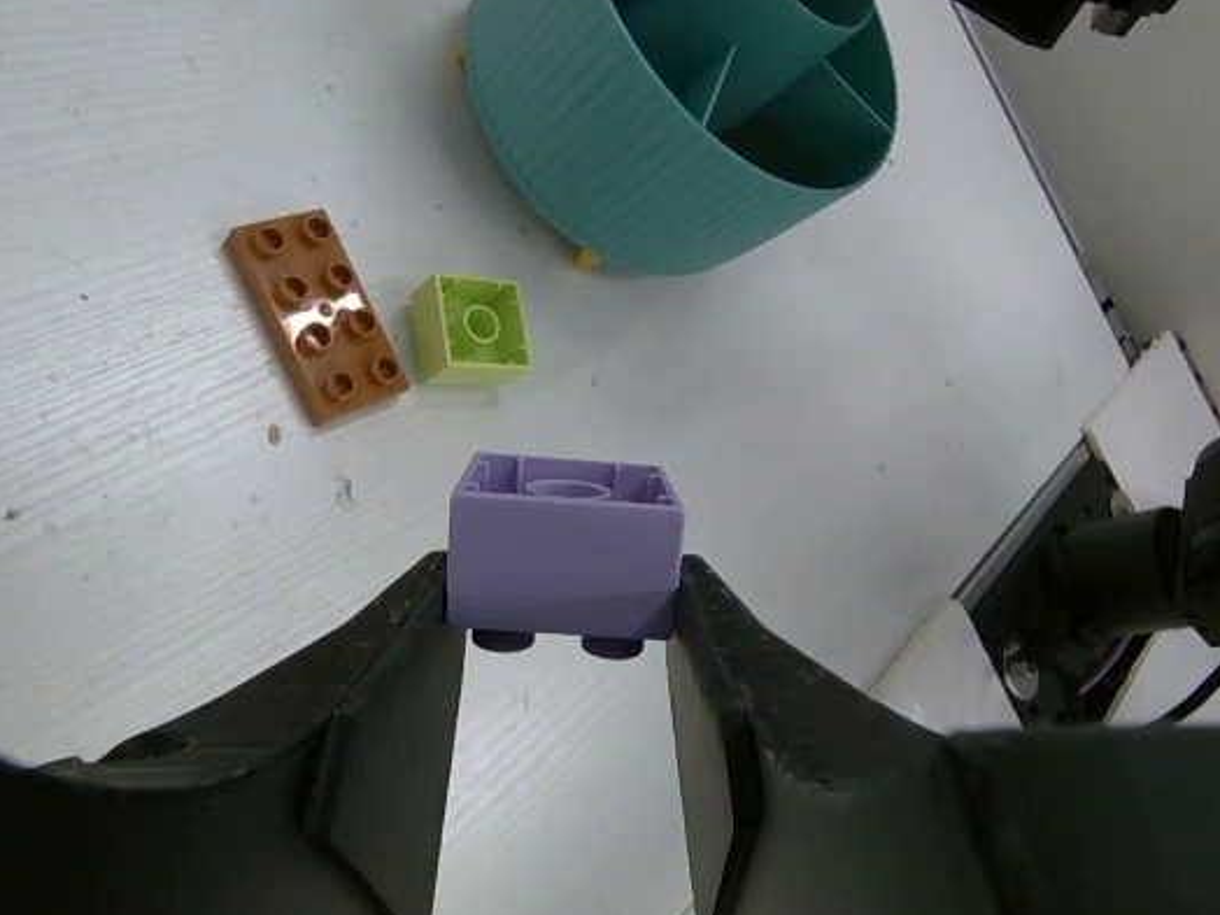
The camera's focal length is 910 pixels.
Give me the width of the purple brick, please. Reply in plain English.
About 31 mm.
Let me know the depth of the purple brick. Reply in plain English.
About 125 mm.
